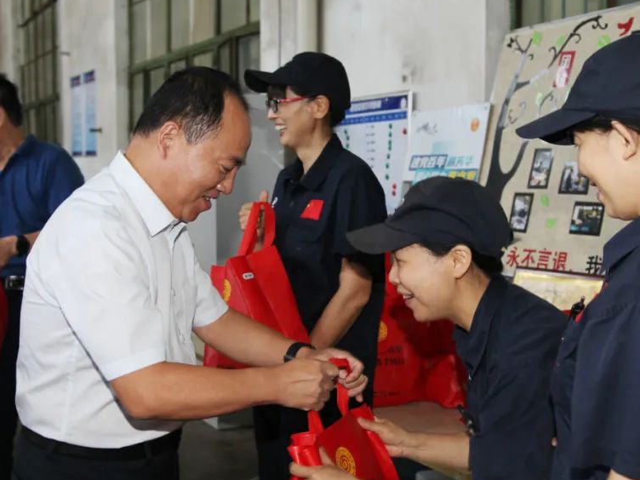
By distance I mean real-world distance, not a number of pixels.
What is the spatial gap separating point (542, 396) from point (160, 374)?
66 centimetres

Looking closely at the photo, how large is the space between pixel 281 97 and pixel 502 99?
3.40 feet

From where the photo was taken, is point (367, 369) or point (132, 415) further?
point (367, 369)

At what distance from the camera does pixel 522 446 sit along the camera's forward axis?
1.43 metres

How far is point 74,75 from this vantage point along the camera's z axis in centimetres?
934

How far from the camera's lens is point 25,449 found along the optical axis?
157cm

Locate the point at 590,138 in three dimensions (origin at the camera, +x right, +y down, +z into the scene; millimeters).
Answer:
(377, -142, 1167)

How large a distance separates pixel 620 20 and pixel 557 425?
187 centimetres

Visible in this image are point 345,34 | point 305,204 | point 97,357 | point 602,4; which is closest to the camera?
point 97,357

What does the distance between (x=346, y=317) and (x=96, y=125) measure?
6.62 metres

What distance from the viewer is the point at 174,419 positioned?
55.4 inches

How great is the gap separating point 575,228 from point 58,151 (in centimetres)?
189

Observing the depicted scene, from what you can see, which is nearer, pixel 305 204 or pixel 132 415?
pixel 132 415

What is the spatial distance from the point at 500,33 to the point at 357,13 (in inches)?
41.2

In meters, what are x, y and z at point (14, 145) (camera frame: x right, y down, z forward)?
(-1.15, -0.35, 3.11)

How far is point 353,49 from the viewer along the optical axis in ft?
13.9

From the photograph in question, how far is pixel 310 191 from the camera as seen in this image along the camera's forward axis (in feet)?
8.24

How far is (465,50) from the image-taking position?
11.2 feet

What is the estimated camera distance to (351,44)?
4.24 meters

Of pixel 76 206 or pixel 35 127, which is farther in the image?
pixel 35 127

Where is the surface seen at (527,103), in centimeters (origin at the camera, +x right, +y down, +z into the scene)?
(75, -50, 305)

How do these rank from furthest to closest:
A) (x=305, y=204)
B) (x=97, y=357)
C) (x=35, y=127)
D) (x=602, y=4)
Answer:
1. (x=35, y=127)
2. (x=602, y=4)
3. (x=305, y=204)
4. (x=97, y=357)

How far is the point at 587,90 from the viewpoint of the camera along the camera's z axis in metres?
1.14
